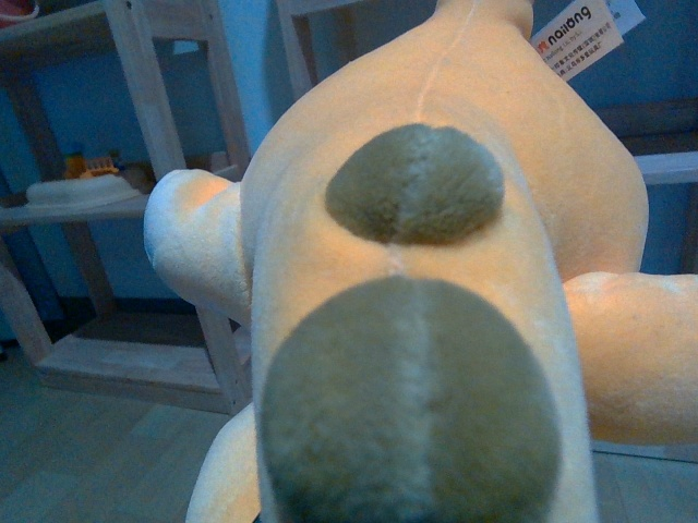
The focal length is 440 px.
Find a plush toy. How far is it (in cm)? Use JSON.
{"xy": [408, 244], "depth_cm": 6.4}
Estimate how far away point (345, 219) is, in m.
0.068
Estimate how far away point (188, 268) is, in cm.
12.3
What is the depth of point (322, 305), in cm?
6.5
